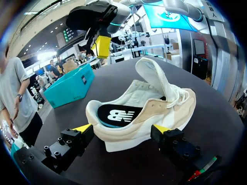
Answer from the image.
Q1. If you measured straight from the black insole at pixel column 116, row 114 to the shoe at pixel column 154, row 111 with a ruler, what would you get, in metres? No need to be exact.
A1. approx. 0.07 m

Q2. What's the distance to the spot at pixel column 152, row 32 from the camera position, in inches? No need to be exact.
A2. approx. 127 in

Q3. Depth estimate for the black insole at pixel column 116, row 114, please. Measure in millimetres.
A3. approx. 151 mm

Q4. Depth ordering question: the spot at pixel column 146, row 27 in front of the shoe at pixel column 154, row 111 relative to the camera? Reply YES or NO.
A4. NO

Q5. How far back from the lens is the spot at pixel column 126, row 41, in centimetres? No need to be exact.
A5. approx. 223 cm

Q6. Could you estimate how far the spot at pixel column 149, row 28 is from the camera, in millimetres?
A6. approx. 3298 mm

